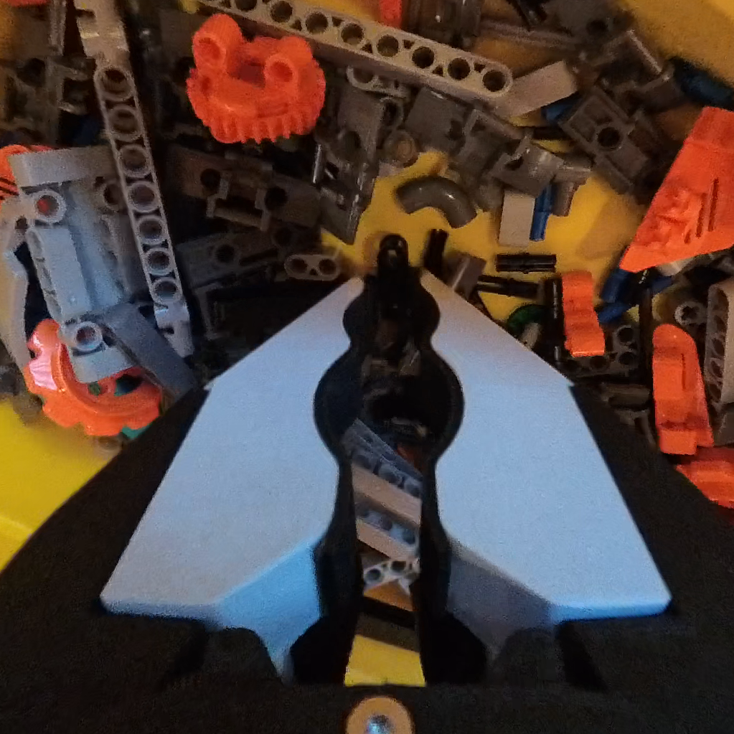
<question>Would pixel 433,370 be more than 200 mm from the camera in this shot? Write 1 for yes and 0 for no.</question>
<answer>0</answer>
<question>Would pixel 311,69 be more than 200 mm from the camera in this shot? Write 1 for yes and 0 for no.</question>
<answer>0</answer>
<question>Would pixel 610,285 be more than 250 mm from the camera in this shot? Write 1 for yes and 0 for no.</question>
<answer>0</answer>
<question>Would pixel 509,87 be more than 240 mm from the camera in this shot? Write 1 for yes and 0 for no.</question>
<answer>0</answer>
